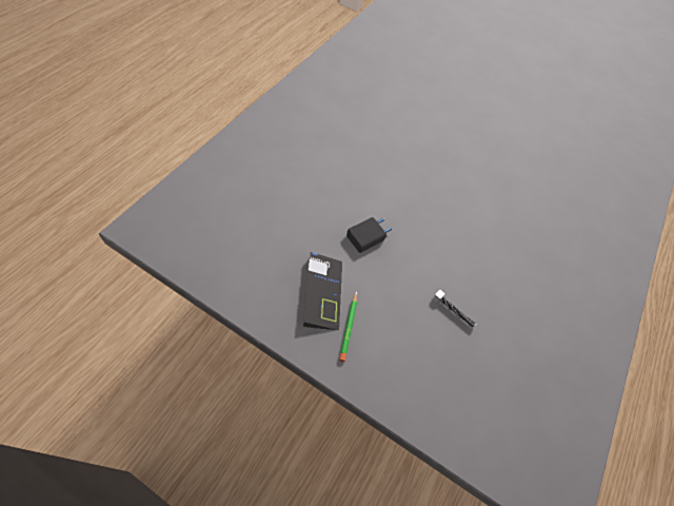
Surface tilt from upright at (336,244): 90 deg
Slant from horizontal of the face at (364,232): 0 deg
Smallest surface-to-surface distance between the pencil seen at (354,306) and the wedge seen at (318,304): 8 millimetres
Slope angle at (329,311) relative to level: 22 deg
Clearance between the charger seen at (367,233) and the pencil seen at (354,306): 63 millimetres
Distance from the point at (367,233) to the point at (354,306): 111 millimetres
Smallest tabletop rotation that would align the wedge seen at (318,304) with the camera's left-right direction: 87 deg
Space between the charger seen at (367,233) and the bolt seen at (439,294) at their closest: 107 millimetres
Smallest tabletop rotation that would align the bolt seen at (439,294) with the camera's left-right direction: 43 deg
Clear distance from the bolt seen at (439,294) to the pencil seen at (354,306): 104 millimetres
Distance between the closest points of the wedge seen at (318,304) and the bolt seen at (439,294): 125 millimetres
